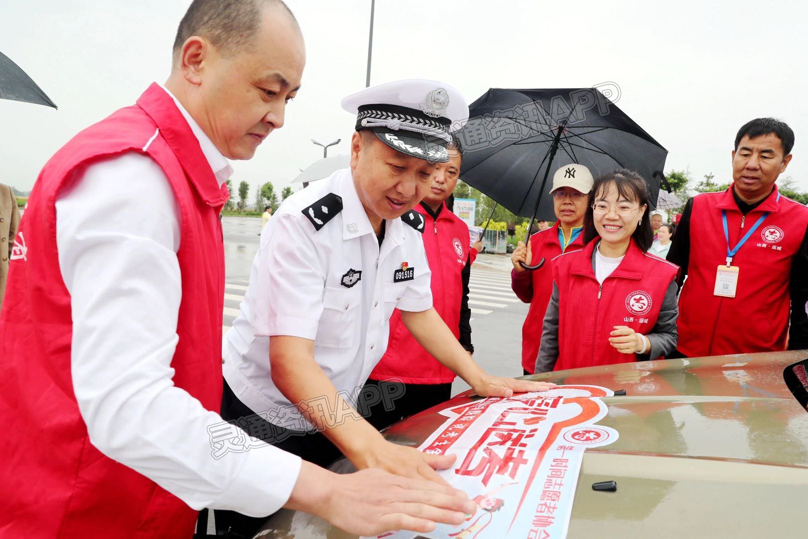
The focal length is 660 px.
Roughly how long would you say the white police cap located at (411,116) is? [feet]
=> 0.9 feet
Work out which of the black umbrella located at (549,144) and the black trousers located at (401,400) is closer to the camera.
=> The black trousers
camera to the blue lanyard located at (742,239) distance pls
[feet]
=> 7.5 feet
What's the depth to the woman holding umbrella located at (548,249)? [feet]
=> 8.6 feet
